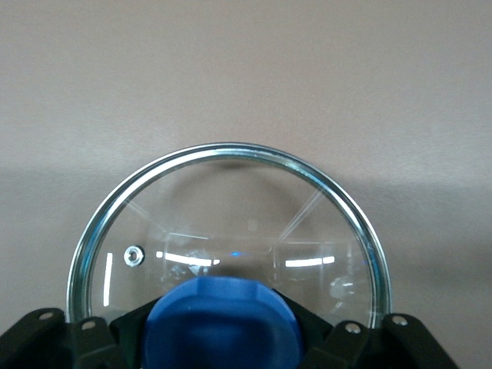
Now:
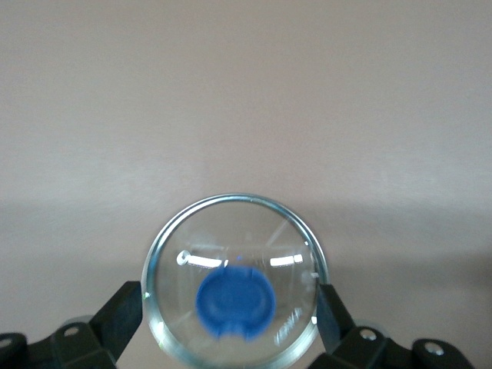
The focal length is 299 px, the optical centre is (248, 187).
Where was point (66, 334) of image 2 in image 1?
on the gripper
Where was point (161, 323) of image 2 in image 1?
hidden
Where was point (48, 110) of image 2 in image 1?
out of view
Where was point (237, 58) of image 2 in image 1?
out of view
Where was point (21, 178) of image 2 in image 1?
out of view
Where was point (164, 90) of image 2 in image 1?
out of view
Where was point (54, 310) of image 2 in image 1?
out of view
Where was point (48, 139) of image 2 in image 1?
out of view
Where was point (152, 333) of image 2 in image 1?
hidden
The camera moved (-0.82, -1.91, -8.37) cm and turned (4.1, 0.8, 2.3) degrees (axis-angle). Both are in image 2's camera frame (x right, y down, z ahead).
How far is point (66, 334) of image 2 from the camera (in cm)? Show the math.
Same point in image 1: it moves with the camera, so can't triangulate
Depth ~ 10.1 cm
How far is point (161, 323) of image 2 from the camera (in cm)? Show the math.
Same point in image 1: hidden, so can't triangulate
Depth ~ 28.0 cm
